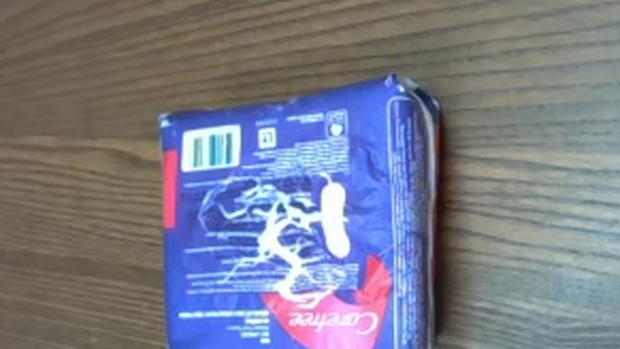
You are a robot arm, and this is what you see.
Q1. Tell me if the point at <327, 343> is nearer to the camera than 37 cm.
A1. yep

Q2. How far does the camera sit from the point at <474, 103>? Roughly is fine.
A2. Roughly 32 cm.

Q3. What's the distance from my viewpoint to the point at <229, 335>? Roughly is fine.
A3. Its depth is about 31 cm.

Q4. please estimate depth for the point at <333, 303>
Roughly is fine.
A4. The depth is 28 cm.

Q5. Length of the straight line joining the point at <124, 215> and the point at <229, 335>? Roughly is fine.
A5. Somewhere around 14 cm.

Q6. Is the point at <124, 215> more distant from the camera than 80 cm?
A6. nope

